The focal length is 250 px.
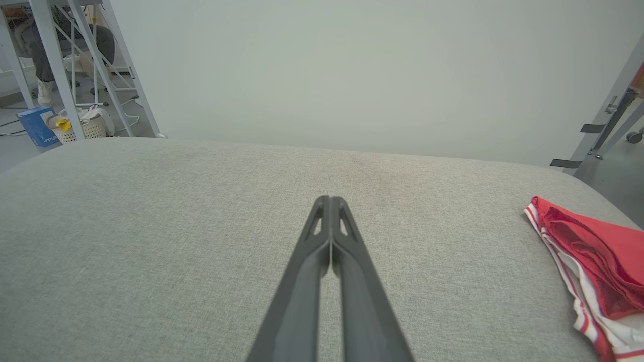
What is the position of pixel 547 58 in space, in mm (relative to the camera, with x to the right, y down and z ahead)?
(416, -222, 434)

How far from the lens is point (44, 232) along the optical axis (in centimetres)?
26.9

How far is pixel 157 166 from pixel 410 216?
373 millimetres

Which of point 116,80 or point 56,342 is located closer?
point 56,342

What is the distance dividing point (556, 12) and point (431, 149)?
0.315m

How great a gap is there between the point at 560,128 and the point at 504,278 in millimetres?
469

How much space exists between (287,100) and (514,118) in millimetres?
500

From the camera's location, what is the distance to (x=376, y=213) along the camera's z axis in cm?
28.8

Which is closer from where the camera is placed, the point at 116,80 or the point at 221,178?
the point at 221,178

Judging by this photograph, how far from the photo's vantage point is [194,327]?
0.189 metres

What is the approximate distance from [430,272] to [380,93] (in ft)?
1.369

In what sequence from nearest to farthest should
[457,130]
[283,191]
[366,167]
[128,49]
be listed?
[283,191]
[366,167]
[457,130]
[128,49]

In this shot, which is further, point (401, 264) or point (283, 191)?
point (283, 191)

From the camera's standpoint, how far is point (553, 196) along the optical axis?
0.330 metres

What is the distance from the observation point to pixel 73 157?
42.2 cm

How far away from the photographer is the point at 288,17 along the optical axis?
501 mm

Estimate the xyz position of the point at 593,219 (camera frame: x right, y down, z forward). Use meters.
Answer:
(0.282, 0.042, 0.242)

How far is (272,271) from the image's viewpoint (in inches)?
8.88

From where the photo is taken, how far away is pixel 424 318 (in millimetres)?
195

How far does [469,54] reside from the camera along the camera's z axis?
46.2 centimetres

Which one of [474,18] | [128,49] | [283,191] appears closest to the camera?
[283,191]

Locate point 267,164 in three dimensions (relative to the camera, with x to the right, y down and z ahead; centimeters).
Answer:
(-8.1, -2.4, 38.1)

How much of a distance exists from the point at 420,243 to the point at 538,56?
1.488 feet
